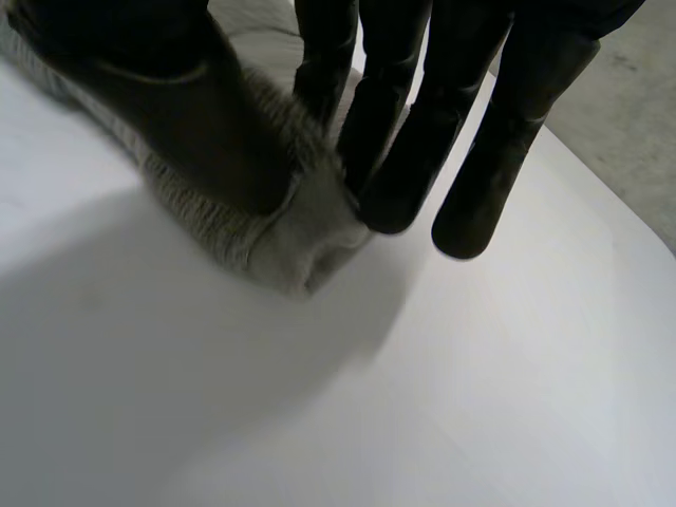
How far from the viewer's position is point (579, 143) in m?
0.556

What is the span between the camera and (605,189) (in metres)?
0.524

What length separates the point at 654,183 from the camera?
1.744ft

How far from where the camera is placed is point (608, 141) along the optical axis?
53.8cm

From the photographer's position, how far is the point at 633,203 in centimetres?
55.2

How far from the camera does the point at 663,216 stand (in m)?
0.540

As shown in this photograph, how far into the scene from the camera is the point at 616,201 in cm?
52.0

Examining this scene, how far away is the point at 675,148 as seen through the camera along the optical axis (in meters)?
0.506

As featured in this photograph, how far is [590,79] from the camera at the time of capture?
20.49 inches

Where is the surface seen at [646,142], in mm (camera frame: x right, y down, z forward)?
(393, -136, 518)
